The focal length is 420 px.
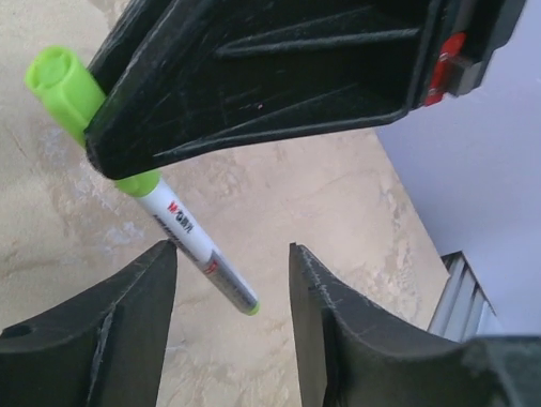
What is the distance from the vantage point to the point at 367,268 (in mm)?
391

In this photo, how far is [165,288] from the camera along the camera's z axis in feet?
0.426

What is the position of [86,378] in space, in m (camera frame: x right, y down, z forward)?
(-0.032, 0.030, 0.071)

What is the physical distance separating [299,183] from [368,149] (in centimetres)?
15.7

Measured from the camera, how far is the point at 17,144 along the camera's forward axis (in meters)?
0.196

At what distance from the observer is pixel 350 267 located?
0.370 metres

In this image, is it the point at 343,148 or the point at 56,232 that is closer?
the point at 56,232

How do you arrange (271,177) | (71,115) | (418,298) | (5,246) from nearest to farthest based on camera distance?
(71,115) < (5,246) < (271,177) < (418,298)

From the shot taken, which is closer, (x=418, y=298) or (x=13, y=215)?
(x=13, y=215)

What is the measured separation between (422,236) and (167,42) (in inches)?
18.89

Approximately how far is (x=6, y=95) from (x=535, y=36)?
1.585 ft

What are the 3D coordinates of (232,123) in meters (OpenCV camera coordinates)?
(-0.009, -0.020, 0.101)

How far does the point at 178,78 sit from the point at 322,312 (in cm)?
5.7

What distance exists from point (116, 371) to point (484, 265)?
0.562 meters

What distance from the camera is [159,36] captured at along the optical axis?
0.081 meters

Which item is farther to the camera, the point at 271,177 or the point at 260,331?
the point at 271,177

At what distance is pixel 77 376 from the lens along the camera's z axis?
2.63 inches

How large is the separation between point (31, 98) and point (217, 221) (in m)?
0.129

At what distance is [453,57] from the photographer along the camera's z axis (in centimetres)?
10.7

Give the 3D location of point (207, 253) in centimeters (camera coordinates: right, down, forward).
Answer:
(-2.1, 1.6, 13.9)

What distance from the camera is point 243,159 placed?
31.4cm

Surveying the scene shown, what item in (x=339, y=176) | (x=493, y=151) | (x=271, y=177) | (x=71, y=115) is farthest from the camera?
(x=493, y=151)

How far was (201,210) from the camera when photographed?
267 mm
